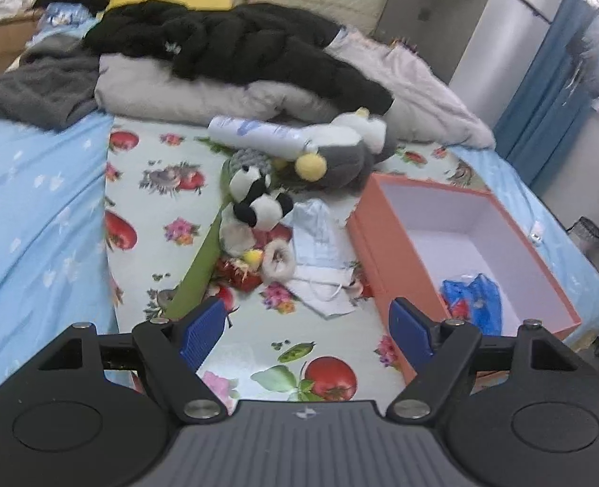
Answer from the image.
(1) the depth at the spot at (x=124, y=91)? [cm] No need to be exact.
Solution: 67
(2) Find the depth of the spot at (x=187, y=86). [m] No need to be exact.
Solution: 0.75
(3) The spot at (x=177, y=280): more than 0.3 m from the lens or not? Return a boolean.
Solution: true
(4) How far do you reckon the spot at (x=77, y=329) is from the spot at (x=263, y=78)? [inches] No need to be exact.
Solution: 32
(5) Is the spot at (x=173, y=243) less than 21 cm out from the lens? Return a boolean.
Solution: false
